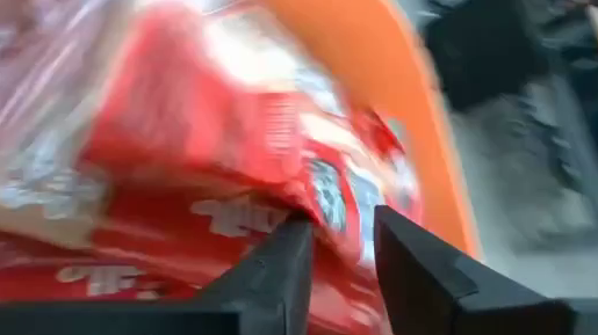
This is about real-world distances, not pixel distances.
the point at (x=30, y=212) → the point at (x=387, y=267) length: 9 centimetres
the point at (x=516, y=182) camera distance: 239 centimetres
the point at (x=577, y=60) distance from lens: 171 centimetres
